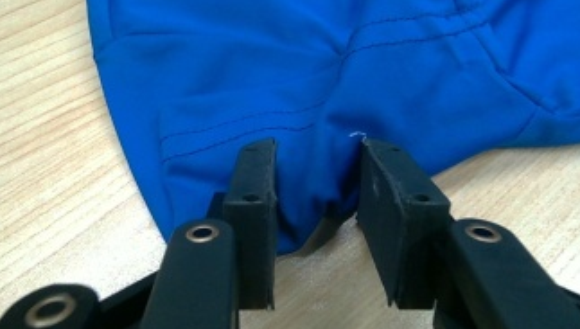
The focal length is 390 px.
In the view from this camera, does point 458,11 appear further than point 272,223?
Yes

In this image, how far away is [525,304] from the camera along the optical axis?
0.177 feet

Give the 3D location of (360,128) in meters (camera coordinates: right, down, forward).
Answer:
(0.019, -0.010, 0.107)

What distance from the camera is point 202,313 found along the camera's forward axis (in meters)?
0.053

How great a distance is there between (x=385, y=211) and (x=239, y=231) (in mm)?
29

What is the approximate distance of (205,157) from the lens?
103 mm

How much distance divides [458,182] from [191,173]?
0.076 meters

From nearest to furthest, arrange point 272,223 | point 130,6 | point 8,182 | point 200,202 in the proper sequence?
point 272,223
point 200,202
point 8,182
point 130,6

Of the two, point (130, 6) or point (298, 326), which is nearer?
point (298, 326)

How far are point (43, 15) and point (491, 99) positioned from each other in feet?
0.577

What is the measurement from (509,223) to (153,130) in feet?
0.344

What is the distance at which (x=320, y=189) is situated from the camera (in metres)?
0.096

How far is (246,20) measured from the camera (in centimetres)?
14.4

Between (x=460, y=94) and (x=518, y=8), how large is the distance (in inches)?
2.36

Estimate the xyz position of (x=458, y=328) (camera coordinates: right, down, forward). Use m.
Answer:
(0.028, 0.027, 0.066)

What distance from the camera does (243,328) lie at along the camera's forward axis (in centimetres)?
9.9

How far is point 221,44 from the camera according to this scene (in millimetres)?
134

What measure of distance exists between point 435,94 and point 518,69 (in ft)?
0.112

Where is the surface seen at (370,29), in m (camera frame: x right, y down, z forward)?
(0.026, -0.044, 0.127)

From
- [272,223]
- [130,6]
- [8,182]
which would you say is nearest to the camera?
[272,223]

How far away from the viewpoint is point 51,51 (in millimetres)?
150

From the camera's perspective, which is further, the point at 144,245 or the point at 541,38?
the point at 541,38

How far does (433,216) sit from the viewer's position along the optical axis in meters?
0.071
